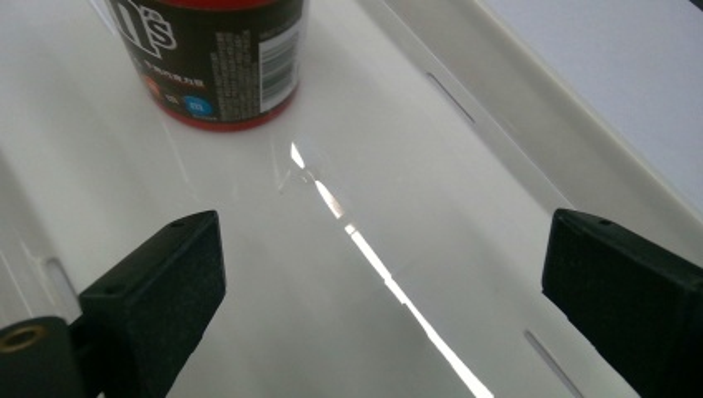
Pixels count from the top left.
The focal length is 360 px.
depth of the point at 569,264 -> 8.2 cm.
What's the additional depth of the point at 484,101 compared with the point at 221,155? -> 4.2 cm.
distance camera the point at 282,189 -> 14.5 cm.
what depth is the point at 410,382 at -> 12.8 cm.
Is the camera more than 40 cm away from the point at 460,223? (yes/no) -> No.
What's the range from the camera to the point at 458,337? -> 13.9 cm.
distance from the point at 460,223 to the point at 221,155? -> 10.5 cm.
